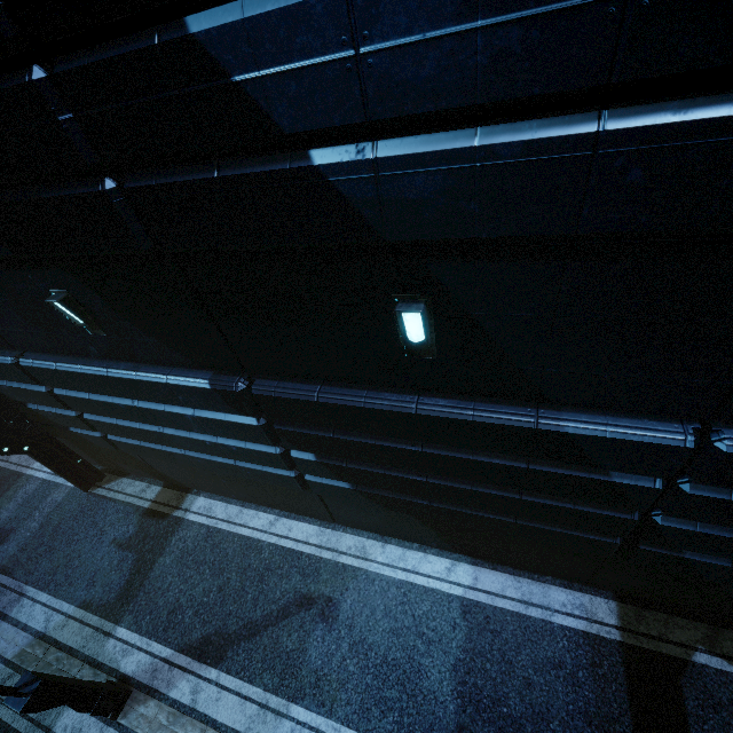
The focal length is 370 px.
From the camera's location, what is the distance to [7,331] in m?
7.41

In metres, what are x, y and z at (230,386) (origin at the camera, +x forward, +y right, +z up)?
(6.03, -2.23, -0.33)

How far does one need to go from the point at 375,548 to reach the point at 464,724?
3.67m

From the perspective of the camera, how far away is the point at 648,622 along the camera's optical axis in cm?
745

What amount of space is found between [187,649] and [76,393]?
257 inches

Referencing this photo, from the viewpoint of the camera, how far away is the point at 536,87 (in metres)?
2.24

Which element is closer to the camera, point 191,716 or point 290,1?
point 290,1

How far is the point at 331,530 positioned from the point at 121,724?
19.0 ft

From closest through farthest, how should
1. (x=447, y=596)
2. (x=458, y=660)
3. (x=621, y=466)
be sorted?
(x=621, y=466)
(x=458, y=660)
(x=447, y=596)

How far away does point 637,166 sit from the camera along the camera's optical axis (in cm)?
237

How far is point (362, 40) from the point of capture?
7.62 ft

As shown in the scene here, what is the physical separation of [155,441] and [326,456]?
4.82 metres

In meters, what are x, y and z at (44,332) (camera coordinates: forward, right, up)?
(6.97, -6.13, 0.64)

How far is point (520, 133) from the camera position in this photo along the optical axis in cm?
245

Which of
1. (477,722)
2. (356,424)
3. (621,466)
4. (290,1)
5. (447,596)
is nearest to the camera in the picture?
(290,1)

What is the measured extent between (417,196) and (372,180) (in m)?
0.38

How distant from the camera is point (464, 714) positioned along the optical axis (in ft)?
23.0

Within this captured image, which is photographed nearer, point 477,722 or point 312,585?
point 477,722

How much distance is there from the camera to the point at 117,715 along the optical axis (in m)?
7.94

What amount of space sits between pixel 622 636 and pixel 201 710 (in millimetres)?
8918

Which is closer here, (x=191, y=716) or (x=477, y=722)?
(x=477, y=722)

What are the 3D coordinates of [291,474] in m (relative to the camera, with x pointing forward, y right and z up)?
(7.94, -1.62, -2.34)

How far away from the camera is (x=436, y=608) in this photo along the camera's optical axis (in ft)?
27.2
